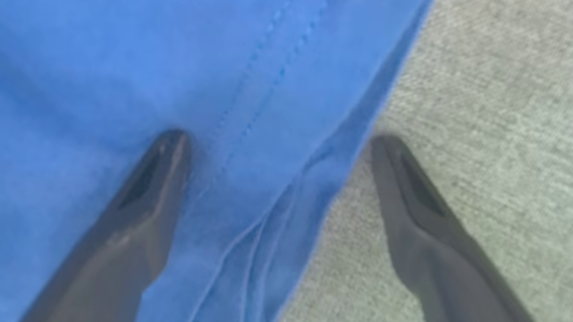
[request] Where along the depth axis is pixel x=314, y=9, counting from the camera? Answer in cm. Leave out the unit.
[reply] 8.5
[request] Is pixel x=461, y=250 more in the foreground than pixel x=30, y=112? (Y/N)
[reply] Y
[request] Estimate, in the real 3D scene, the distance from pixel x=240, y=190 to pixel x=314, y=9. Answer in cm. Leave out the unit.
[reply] 4.0
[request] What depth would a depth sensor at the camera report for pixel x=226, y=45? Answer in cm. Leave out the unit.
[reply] 9.1
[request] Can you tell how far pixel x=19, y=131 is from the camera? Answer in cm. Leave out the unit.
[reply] 10.5
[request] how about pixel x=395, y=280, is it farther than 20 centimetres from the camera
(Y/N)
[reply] N
